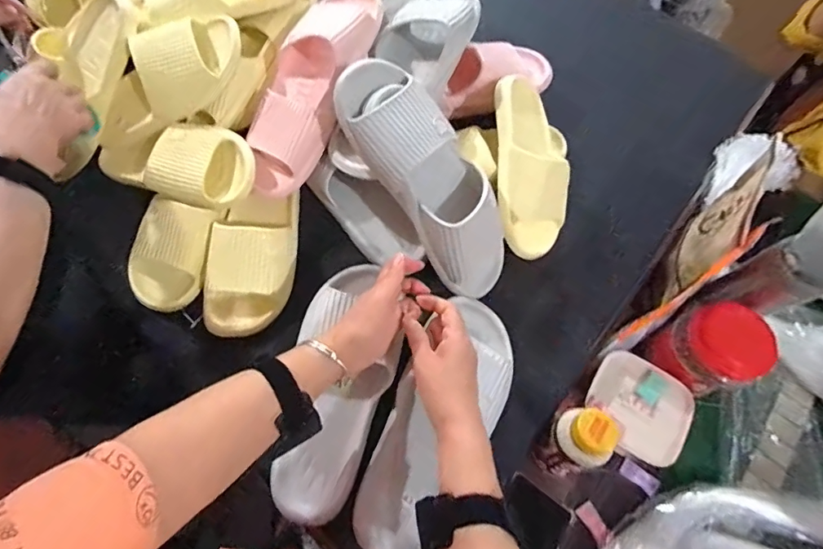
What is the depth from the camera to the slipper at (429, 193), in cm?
53.4
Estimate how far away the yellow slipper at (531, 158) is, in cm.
60.4
